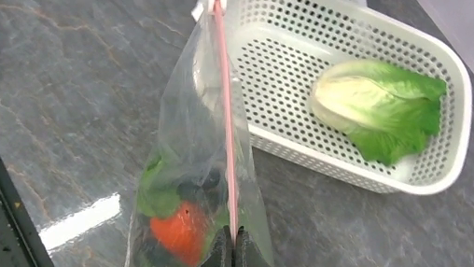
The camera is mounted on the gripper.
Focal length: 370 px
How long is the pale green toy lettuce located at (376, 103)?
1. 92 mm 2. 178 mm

2

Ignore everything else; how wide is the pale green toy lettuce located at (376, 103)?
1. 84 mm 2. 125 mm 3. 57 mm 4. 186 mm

2

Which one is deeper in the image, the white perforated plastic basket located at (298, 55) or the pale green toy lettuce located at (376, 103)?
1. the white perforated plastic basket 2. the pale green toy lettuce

1

